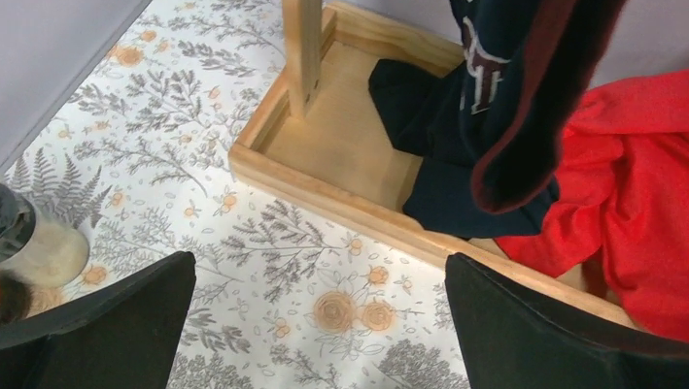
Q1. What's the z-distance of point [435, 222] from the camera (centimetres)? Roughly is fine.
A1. 37cm

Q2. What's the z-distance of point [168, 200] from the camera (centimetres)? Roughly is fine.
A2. 43cm

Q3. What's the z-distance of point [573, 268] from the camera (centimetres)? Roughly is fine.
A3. 42cm

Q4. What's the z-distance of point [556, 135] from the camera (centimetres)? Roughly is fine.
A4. 20cm

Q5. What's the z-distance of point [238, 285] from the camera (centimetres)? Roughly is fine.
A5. 39cm

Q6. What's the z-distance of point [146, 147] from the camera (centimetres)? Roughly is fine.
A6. 45cm

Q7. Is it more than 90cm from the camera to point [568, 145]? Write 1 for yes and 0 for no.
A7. 0

